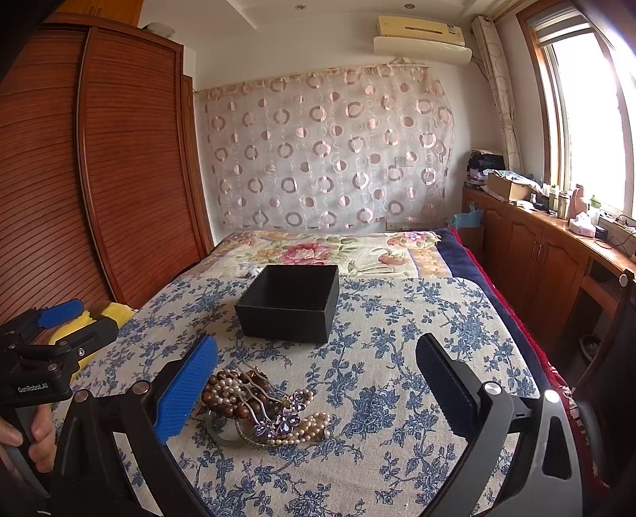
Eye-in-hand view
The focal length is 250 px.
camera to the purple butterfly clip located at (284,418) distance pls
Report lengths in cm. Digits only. 20.3
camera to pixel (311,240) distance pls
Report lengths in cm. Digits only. 145.9
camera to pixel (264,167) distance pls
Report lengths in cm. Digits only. 206.3
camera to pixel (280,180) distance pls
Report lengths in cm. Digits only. 210.3
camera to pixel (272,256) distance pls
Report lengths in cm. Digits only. 134.9
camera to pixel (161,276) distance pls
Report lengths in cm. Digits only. 105.6
